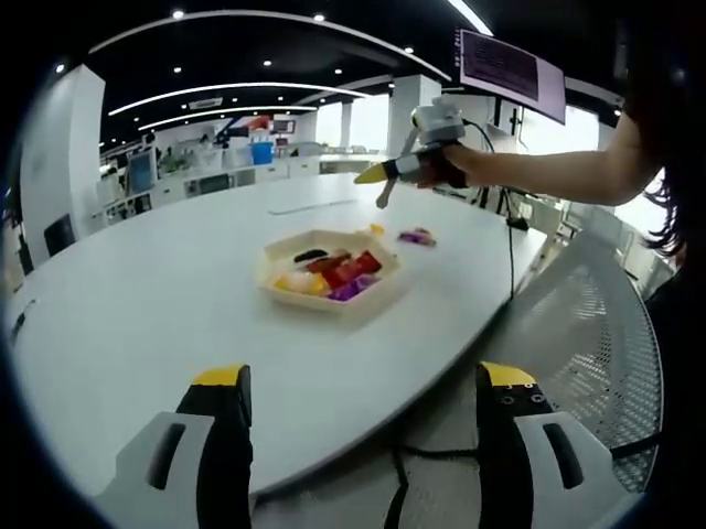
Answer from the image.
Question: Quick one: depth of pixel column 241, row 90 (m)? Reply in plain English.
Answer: Pixel column 241, row 90 has a depth from the camera of 3.92 m.

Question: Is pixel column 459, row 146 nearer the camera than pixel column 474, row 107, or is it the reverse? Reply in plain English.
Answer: The nearer to the camera, of pixel column 459, row 146 and pixel column 474, row 107, is pixel column 459, row 146.

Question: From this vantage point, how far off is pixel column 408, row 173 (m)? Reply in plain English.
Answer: Along the camera's viewing axis, pixel column 408, row 173 is 0.31 m out.

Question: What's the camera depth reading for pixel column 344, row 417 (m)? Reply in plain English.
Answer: The distance between the camera and pixel column 344, row 417 comes out to 0.17 m.

